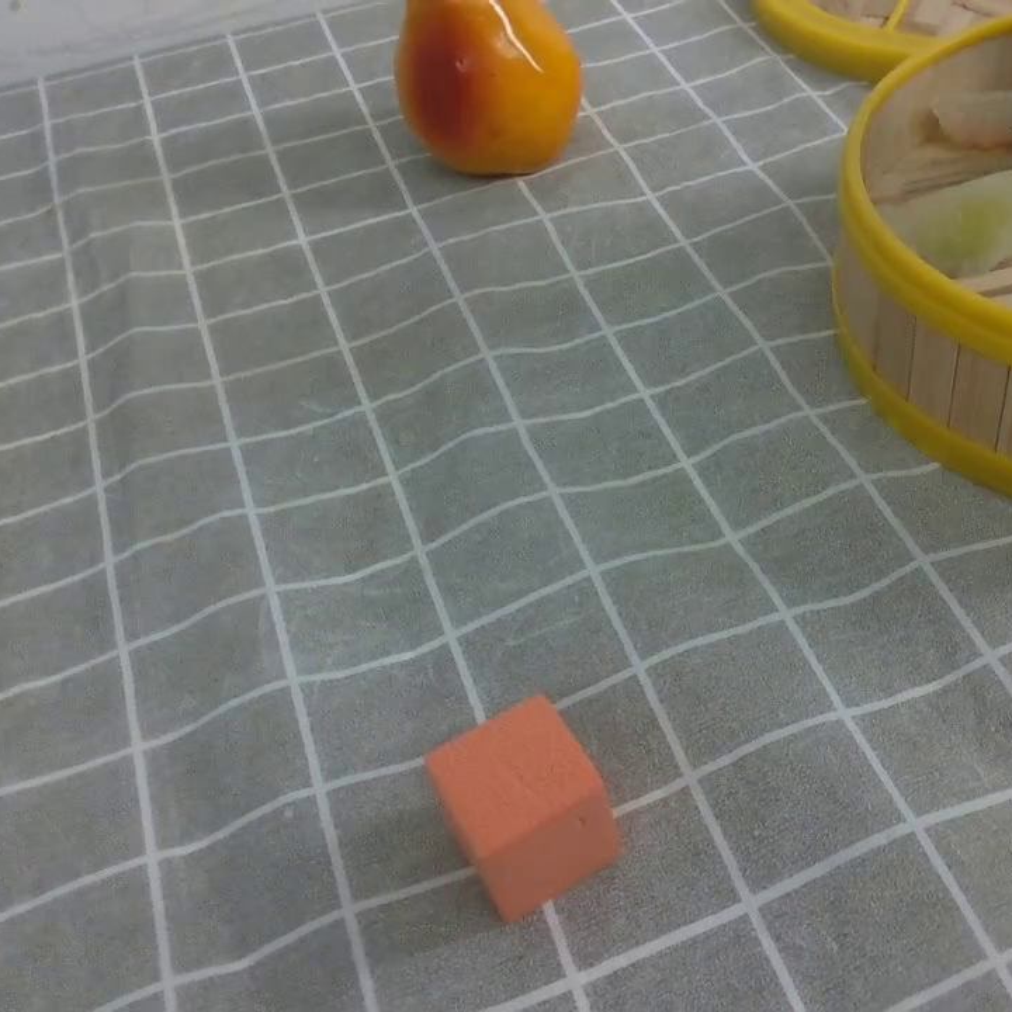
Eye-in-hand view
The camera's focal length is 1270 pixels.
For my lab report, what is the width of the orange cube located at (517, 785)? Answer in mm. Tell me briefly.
Side to side, the width of the orange cube located at (517, 785) is about 38 millimetres.
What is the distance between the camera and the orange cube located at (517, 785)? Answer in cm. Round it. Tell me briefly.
Looking through the camera, the orange cube located at (517, 785) is about 31 centimetres away.
